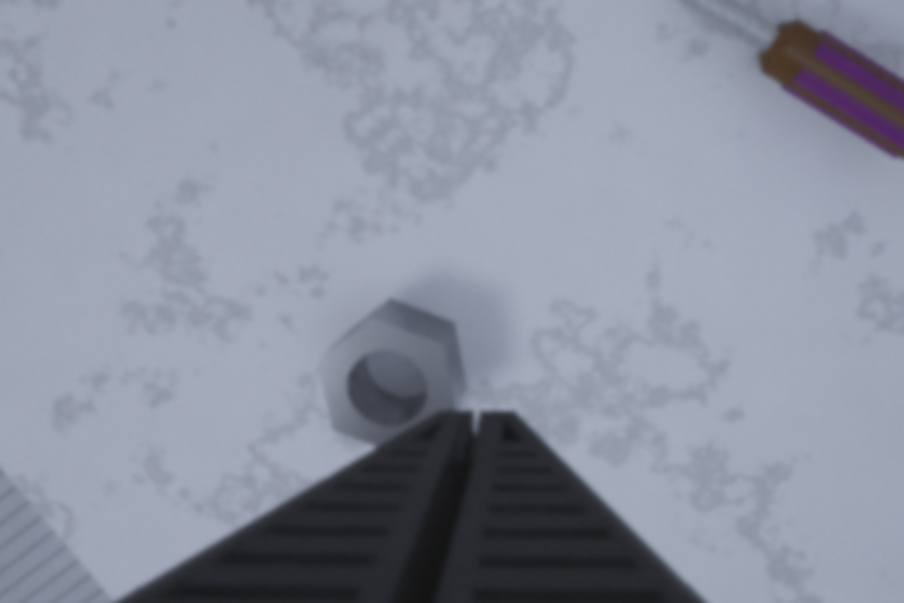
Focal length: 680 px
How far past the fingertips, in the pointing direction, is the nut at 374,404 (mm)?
111 millimeters

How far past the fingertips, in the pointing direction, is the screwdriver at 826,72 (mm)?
95 millimeters

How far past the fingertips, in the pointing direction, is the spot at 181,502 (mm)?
127 millimeters

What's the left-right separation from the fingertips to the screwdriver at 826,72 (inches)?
3.3 inches right

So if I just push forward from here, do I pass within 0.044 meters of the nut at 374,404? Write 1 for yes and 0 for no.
0

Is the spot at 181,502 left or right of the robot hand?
left

